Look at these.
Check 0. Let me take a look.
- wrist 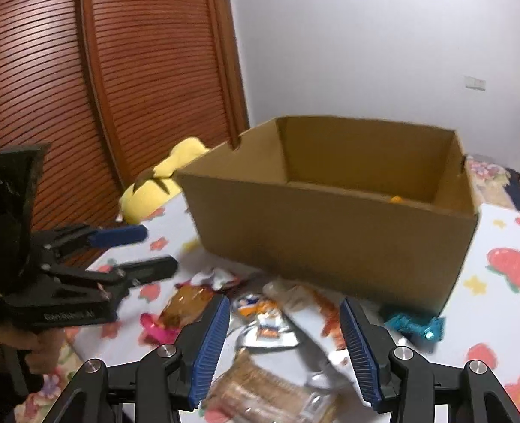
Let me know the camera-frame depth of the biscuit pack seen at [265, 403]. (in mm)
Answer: 156 mm
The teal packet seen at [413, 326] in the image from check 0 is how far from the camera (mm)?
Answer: 189 mm
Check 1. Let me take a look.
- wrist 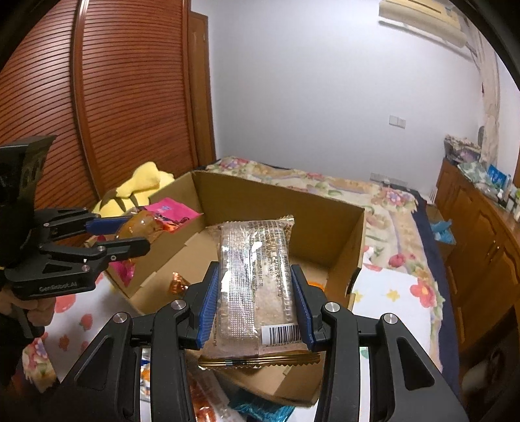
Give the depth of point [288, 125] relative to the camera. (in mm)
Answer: 1861 mm
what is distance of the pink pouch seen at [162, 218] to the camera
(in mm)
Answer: 183 mm
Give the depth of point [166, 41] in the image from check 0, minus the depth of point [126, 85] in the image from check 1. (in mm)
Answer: 248 mm
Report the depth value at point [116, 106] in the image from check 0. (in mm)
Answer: 790 mm
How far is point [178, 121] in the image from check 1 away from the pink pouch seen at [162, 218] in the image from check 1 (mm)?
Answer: 1103 mm
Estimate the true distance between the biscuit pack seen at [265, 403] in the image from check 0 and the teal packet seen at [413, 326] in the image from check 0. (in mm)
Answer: 143 mm
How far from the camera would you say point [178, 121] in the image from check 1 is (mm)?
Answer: 1058 mm
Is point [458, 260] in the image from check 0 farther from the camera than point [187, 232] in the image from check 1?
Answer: nope
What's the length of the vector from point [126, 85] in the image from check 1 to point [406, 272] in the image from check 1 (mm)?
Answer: 1455 mm
